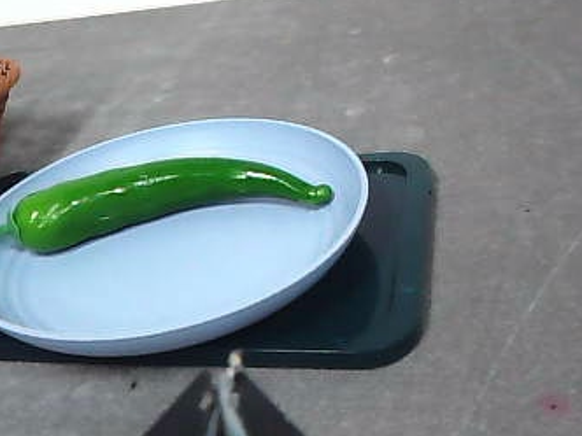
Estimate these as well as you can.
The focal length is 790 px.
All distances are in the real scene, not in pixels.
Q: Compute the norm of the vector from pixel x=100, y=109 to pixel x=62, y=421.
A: That's roughly 31.3 centimeters.
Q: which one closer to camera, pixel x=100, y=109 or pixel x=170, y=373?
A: It's pixel x=170, y=373.
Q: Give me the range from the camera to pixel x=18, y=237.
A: It's 39.0 centimeters away.
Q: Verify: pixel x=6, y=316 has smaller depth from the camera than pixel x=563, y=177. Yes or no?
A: Yes.
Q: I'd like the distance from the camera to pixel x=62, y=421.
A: It's about 30.4 centimeters away.
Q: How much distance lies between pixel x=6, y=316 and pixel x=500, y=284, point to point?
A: roughly 21.4 centimeters
